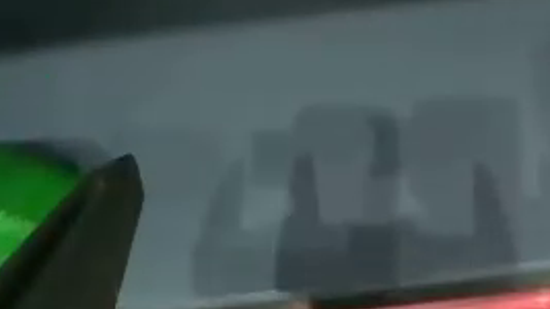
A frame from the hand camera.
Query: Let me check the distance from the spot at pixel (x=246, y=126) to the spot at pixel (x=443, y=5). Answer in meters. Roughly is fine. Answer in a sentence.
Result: The distance of the spot at pixel (x=246, y=126) from the spot at pixel (x=443, y=5) is about 0.11 m.
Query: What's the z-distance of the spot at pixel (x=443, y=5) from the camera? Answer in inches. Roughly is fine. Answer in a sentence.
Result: Looking through the camera, the spot at pixel (x=443, y=5) is about 12 in away.
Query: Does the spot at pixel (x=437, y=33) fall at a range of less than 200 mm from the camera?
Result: nope
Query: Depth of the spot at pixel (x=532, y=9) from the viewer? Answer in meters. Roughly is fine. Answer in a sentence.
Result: In camera coordinates, the spot at pixel (x=532, y=9) has a depth of 0.31 m.
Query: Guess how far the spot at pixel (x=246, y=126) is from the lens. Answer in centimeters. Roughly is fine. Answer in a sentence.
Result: From the viewpoint of this photo, the spot at pixel (x=246, y=126) is 31 cm away.
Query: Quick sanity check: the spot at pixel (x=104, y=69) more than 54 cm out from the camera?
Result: nope
